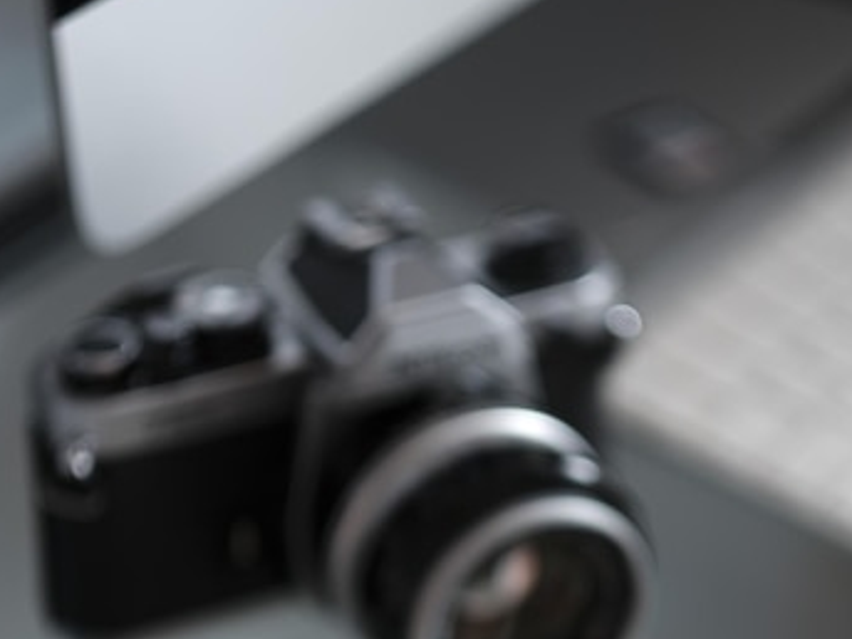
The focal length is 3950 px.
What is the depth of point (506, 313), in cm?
89.1
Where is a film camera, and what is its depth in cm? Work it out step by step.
Location: (357, 452)
Endpoints: (30, 422), (610, 476)
Size in pixels = √((610 − 30)² + (476 − 422)²) = 583 px
Real size ≈ 13.1 cm
Distance from the camera = focal length × real size / size in pixels = 3950 × 13.1 / 583 = 88.8 cm
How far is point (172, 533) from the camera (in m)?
0.909
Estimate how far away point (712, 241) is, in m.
1.034
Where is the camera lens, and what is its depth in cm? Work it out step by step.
Location: (491, 560)
Endpoints: (350, 489), (635, 632)
Size in pixels = √((635 − 350)² + (632 − 489)²) = 319 px
Real size ≈ 7.1 cm
Distance from the camera = focal length × real size / size in pixels = 3950 × 7.1 / 319 = 87.9 cm
